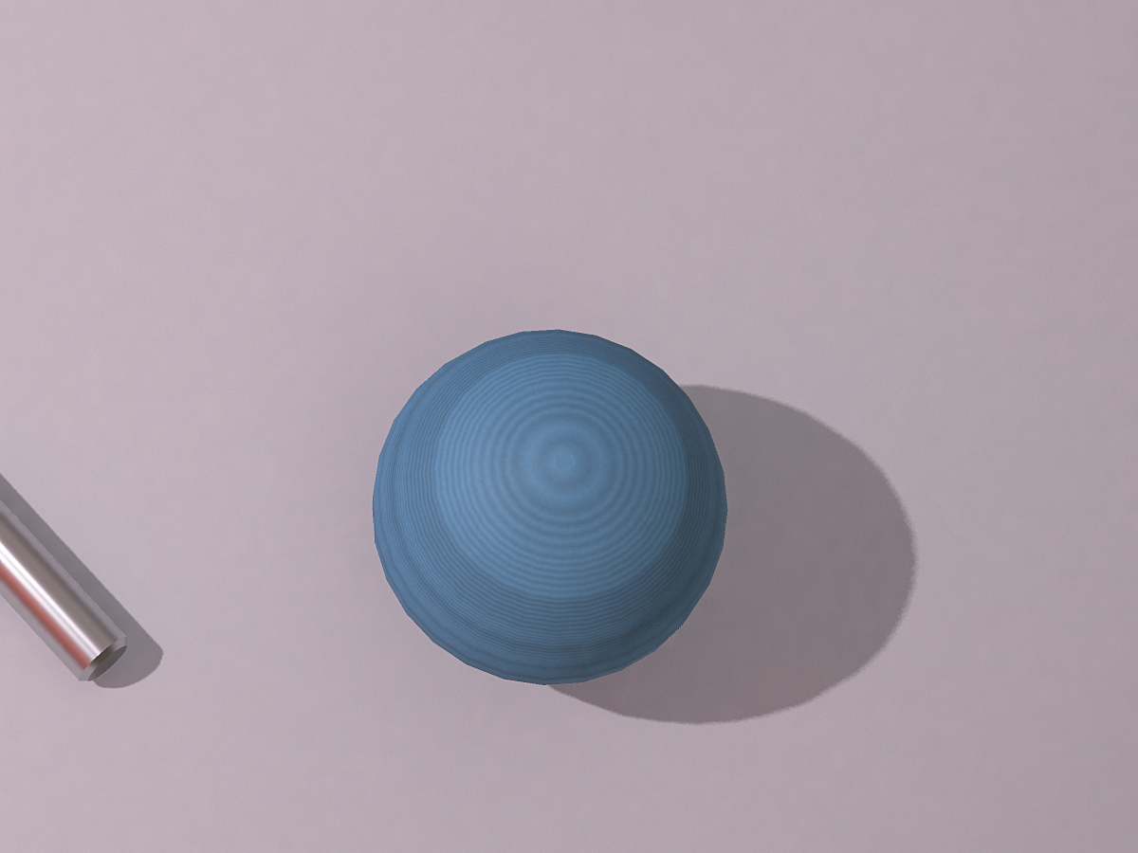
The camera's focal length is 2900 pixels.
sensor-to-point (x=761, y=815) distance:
19.0 inches
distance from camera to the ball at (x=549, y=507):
17.1 inches
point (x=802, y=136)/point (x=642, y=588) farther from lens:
point (x=802, y=136)
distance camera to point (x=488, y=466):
17.2 inches
